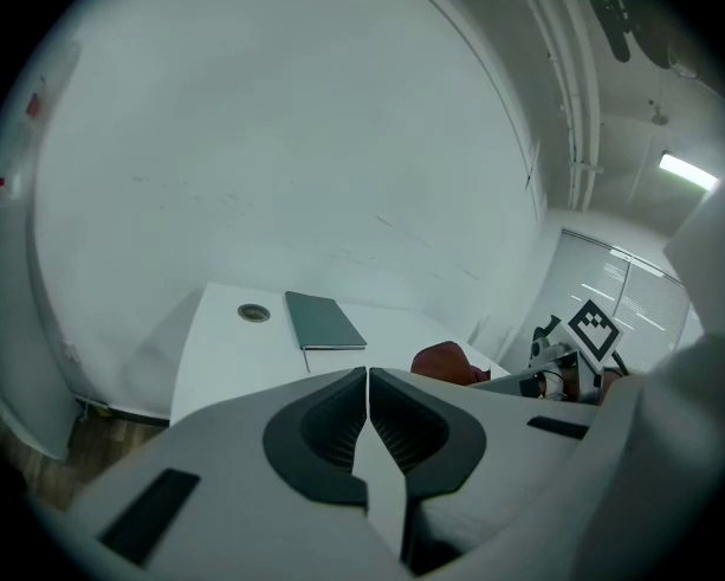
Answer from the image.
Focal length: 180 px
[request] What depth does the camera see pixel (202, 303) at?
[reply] 301mm.
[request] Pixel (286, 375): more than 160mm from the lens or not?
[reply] Yes.
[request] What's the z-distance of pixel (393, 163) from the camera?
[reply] Close to 516mm.
